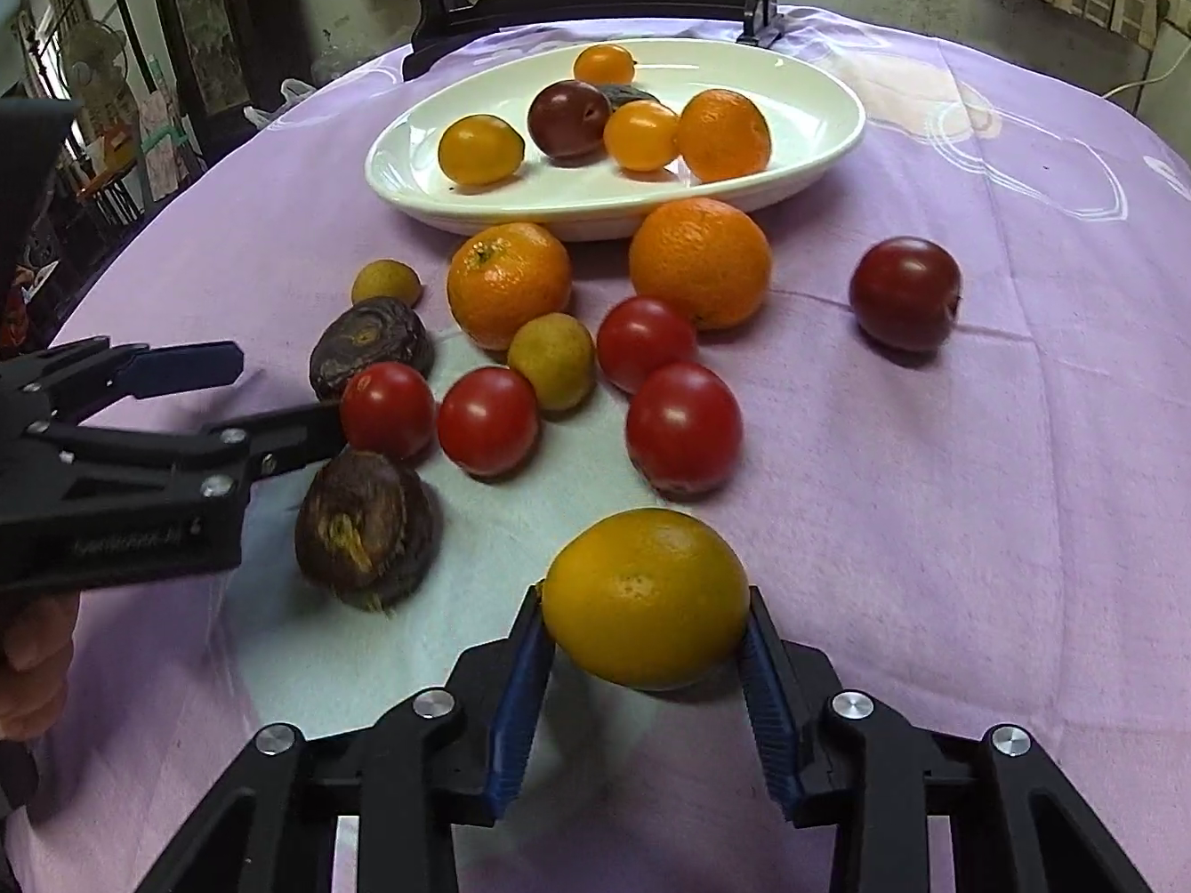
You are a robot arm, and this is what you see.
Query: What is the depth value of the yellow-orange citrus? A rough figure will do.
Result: 10 cm.
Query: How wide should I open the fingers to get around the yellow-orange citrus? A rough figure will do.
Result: 4 cm.
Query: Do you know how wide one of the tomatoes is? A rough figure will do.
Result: 3 cm.
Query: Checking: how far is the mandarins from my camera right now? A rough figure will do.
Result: 15 cm.
